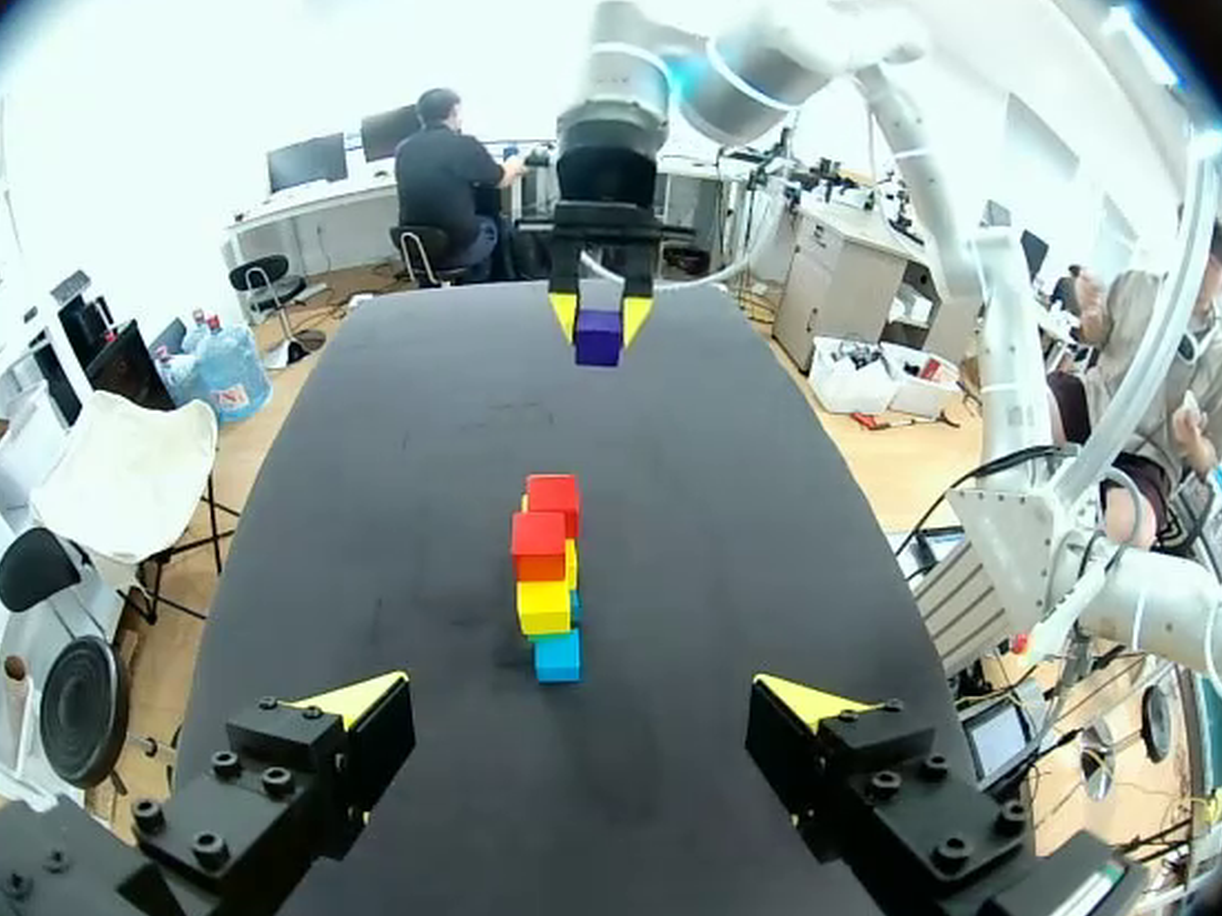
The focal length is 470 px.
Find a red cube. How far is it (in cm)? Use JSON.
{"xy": [540, 533], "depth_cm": 27.0}
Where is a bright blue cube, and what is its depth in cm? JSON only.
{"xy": [559, 650], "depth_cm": 31.2}
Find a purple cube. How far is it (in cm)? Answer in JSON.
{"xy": [597, 324], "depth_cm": 29.8}
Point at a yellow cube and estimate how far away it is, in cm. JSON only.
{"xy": [544, 602], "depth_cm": 27.5}
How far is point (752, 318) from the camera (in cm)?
234.8
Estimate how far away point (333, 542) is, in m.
0.40
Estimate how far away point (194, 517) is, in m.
1.34
